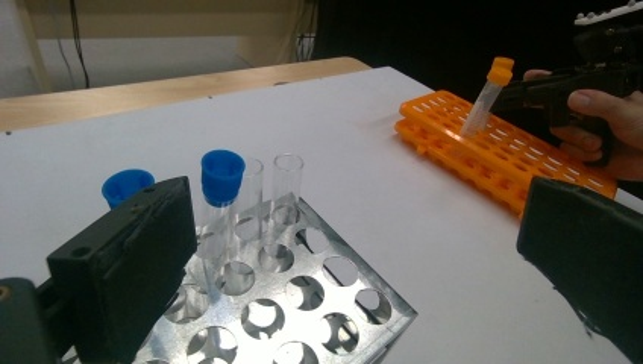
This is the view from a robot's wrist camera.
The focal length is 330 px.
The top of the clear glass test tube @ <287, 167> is 11 centimetres above the table.
